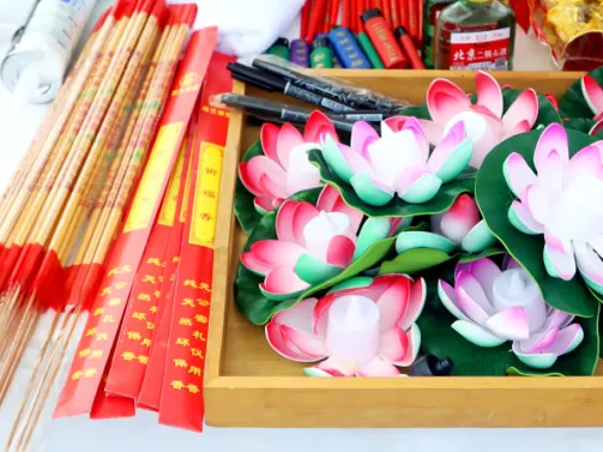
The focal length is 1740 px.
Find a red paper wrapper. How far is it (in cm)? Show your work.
Pixel: (132, 245)
Endpoints: (77, 413), (210, 28)
Span in pixels = √((210 - 77)² + (413 - 28)²) = 407 px
Physical span ≈ 30.2 cm
Distance = focal length · physical span / span in pixels = 1740 · 30.2 / 407 = 129.1 cm
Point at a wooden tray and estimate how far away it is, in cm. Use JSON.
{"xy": [548, 402], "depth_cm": 118.0}
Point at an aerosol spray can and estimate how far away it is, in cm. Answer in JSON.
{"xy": [65, 2], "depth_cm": 150.4}
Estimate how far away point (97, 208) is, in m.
1.331
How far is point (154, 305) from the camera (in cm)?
125.2
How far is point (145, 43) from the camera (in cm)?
146.3
